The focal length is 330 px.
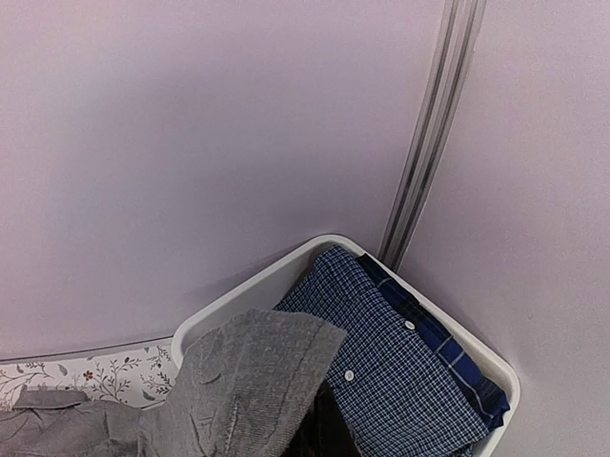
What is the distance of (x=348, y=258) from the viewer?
1.316 feet

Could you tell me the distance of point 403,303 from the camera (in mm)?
362

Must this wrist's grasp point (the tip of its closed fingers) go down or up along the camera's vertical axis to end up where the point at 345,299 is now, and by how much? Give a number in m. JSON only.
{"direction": "down", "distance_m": 0.034}

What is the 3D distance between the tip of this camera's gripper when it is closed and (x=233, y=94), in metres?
0.260

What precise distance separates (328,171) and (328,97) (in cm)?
9.4

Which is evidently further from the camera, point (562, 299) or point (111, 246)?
point (111, 246)

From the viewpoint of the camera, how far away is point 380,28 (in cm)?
27.0

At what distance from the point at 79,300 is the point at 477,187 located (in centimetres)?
54.2

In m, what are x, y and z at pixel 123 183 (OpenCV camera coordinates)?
(-0.187, -0.045, 0.293)

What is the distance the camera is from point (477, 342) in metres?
0.340

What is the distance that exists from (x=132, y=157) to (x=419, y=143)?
32.8cm

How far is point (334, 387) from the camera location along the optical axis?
0.355m

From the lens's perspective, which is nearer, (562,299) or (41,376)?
(562,299)

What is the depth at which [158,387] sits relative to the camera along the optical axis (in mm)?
431

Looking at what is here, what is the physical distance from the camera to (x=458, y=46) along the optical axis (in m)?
0.285

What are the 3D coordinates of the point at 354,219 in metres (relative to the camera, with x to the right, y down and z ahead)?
(0.066, -0.010, 0.451)

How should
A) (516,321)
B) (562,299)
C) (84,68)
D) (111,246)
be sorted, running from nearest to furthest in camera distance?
(84,68)
(562,299)
(516,321)
(111,246)

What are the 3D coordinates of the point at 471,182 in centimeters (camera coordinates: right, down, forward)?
(19.3, -5.2, 34.5)

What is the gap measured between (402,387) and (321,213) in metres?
0.236

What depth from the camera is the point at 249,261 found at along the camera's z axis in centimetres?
43.7

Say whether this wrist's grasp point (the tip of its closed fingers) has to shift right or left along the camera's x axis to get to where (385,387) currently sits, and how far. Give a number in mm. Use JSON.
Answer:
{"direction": "right", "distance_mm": 85}

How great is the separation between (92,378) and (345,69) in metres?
0.580

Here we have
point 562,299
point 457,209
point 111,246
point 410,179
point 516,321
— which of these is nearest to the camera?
point 562,299

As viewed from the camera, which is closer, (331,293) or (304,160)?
(304,160)

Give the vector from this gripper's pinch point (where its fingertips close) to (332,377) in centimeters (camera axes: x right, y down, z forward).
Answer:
(2.9, 12.8, 26.7)

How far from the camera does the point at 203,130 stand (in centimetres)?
28.9

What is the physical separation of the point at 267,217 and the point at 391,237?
8.11 inches
